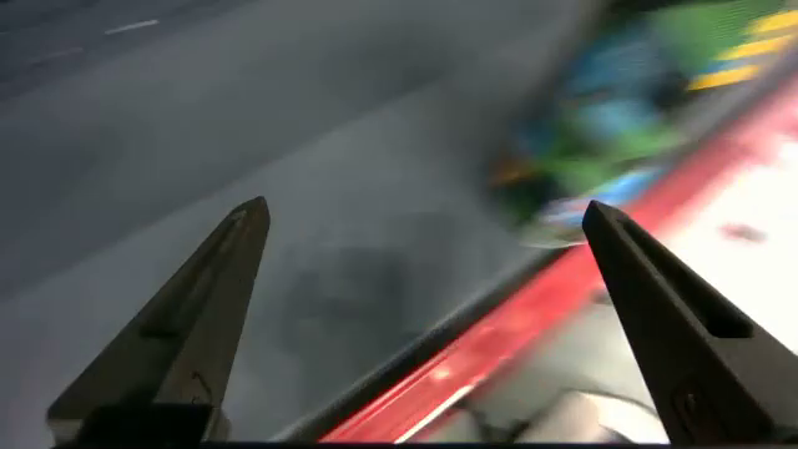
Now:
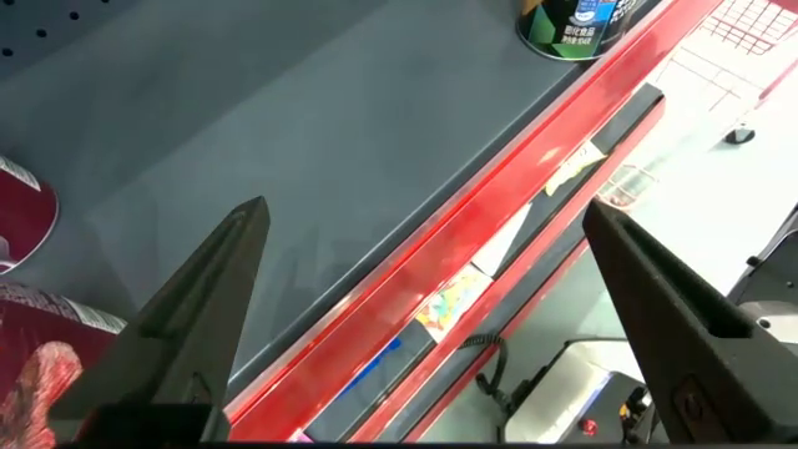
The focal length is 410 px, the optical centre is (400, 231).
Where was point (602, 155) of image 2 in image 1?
hidden
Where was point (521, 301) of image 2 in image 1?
hidden
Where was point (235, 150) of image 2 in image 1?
[154, 270]
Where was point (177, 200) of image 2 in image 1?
[72, 324]
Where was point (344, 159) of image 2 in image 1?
[269, 313]
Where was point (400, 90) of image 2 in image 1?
[356, 233]
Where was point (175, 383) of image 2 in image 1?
on the gripper
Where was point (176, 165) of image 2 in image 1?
[86, 275]
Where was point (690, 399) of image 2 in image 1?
on the gripper
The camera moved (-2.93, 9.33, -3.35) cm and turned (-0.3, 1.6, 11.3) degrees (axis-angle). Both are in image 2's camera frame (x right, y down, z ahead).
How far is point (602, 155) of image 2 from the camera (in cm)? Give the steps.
Same point in image 1: hidden, so can't triangulate
Estimated depth ~ 71.9 cm
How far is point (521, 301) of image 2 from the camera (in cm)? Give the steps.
Same point in image 1: hidden, so can't triangulate
Estimated depth ~ 106.0 cm
